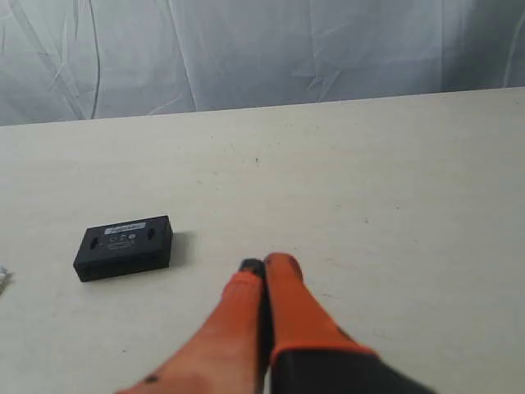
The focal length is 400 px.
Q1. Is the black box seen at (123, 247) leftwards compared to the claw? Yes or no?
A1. Yes.

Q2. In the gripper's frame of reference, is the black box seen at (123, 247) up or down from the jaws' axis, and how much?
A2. Down 4.7 in.

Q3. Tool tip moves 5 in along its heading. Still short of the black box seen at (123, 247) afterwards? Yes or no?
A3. Yes.

